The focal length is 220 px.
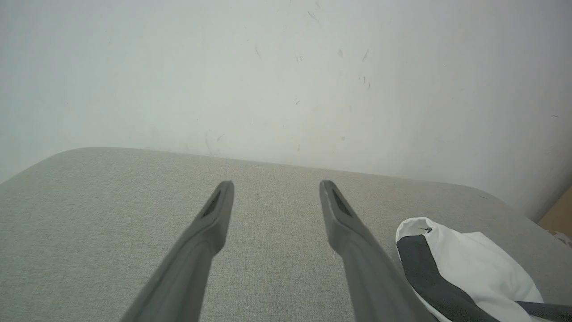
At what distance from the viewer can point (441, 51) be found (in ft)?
1.799

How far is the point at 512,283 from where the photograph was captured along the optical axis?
0.249 m

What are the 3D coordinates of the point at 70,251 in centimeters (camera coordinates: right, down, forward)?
(-23.8, 10.7, 23.1)

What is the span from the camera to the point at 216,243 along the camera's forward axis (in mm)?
76

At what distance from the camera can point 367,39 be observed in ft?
1.718

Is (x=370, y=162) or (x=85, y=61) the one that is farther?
(x=370, y=162)

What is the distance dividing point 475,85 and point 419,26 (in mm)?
253

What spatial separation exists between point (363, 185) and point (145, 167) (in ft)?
1.371

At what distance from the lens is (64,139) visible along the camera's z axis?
587 mm

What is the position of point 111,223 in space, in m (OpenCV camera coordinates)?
(-0.220, 0.087, 0.270)

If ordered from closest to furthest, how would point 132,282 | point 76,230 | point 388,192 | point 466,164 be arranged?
point 132,282, point 76,230, point 388,192, point 466,164

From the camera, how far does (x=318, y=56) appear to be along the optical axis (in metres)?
0.535

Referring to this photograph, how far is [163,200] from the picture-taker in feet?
1.047

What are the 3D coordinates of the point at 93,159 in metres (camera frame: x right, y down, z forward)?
(-0.369, 0.009, 0.410)

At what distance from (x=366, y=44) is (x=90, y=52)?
655 millimetres

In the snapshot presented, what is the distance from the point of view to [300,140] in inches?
25.20

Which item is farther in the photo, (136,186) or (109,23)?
(109,23)

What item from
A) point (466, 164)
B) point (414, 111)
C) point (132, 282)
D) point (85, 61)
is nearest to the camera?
point (132, 282)

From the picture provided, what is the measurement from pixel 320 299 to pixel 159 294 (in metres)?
0.217

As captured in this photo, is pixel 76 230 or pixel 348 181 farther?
pixel 348 181

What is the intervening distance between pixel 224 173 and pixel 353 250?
373 mm

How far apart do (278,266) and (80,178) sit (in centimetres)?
35.0

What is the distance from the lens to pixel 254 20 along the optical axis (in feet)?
1.602
